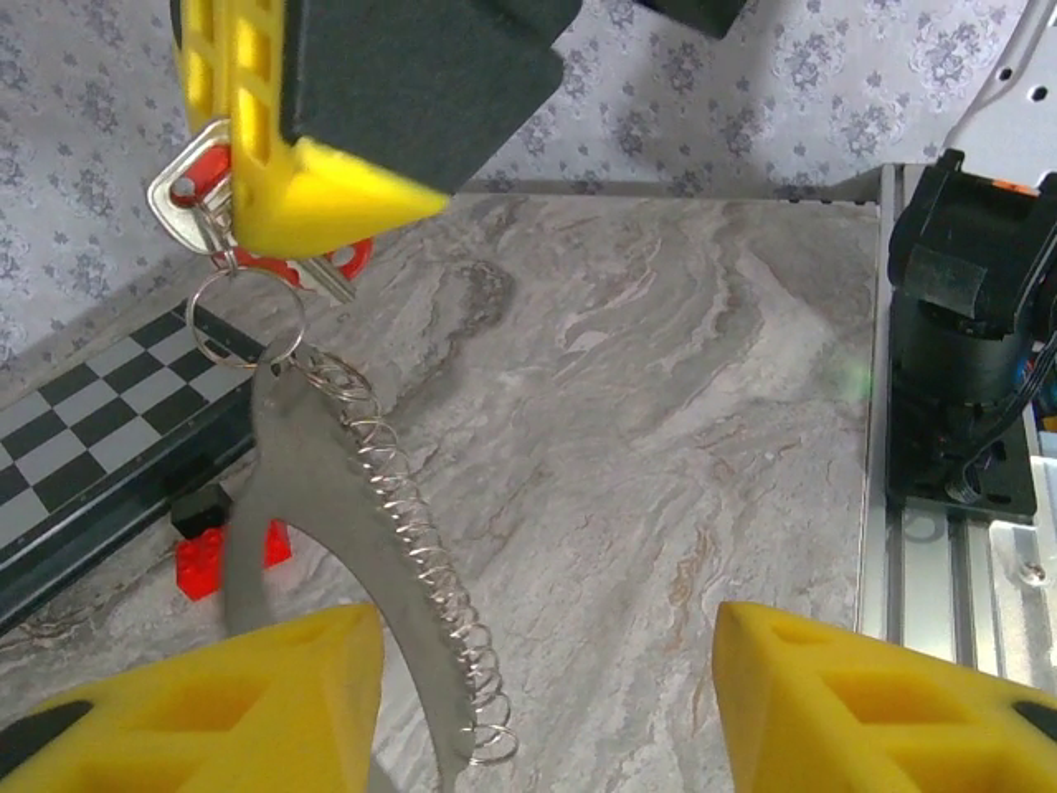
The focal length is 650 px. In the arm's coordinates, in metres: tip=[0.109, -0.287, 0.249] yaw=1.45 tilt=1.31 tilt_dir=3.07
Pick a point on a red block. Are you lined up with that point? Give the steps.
Red block: at (195, 554)
Going straight down, the gripper lands: below the picture
Error right in the picture ≈ -0.251 m
Error up in the picture ≈ 0.184 m
Picture right, in the arm's axes = (cos(yaw), sin(yaw)) = (cos(1.45), sin(1.45)) = (0.121, 0.993)
Picture up, in the arm's axes = (-sin(yaw), cos(yaw)) = (-0.993, 0.121)
Move = error right * picture right + error up * picture up = -0.251 * (0.121, 0.993) + 0.184 * (-0.993, 0.121) = (-0.213, -0.227) m
New position = tip + move = (0.109, -0.287) + (-0.213, -0.227) = (-0.104, -0.514) m
Distance to move = sqrt((-0.213)^2 + (-0.227)^2) = 0.311 m
Lined up (within 0.02 m)? 0.311 >= 0.02, so no
